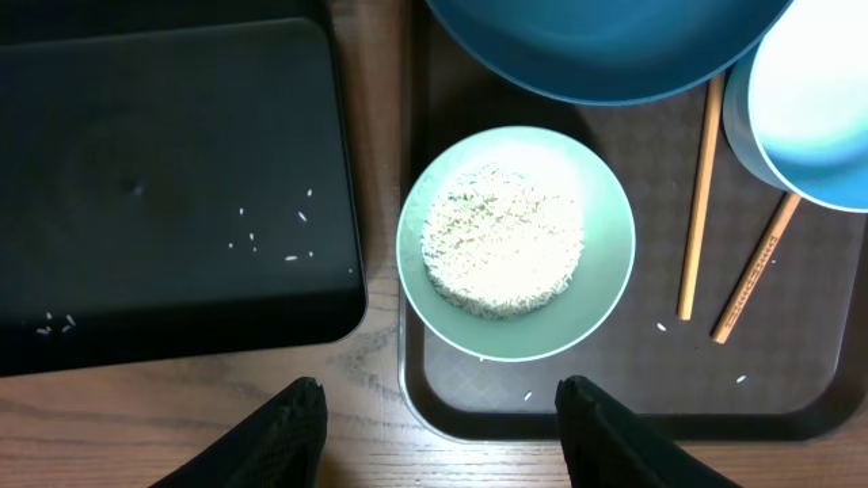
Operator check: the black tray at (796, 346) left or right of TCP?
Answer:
right
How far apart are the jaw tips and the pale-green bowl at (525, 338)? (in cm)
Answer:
16.0 cm
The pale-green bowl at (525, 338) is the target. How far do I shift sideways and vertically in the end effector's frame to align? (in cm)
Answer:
5.0 cm right; 8.3 cm down
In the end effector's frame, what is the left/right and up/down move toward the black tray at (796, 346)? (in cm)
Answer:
23.3 cm right; 11.1 cm down
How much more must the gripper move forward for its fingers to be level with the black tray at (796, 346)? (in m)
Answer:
0.154 m
